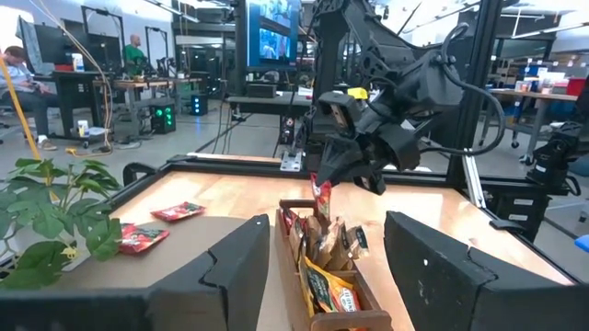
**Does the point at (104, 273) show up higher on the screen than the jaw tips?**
No.

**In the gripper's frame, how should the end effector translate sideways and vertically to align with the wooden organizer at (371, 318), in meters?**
Right 0.052 m; down 0.147 m.

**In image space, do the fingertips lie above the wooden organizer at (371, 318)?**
Yes.

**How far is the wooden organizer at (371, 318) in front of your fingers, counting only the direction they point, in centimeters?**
9.4 cm.

